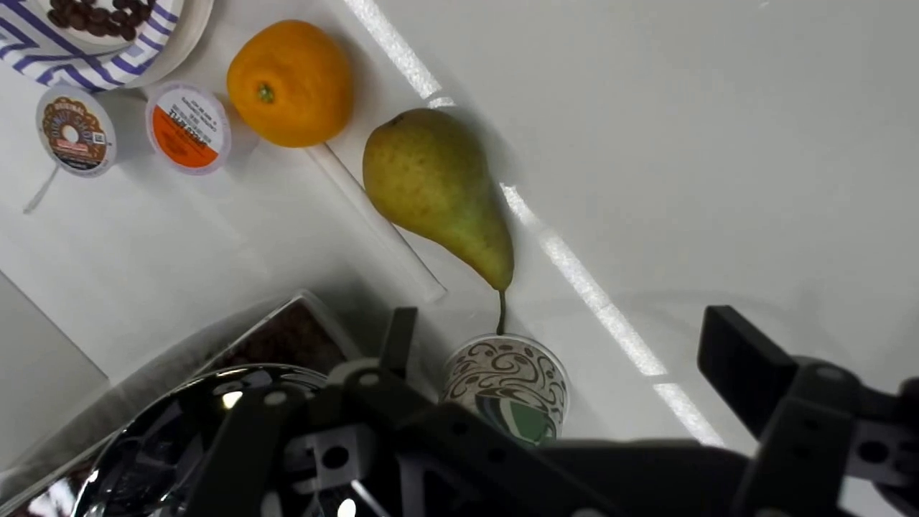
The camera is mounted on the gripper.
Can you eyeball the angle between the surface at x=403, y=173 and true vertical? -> Around 86°
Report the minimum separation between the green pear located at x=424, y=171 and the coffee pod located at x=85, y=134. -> Around 14.4 centimeters
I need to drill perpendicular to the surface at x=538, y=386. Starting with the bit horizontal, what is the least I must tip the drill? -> Around 5°
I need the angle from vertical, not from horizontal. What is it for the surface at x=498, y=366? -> Around 5°
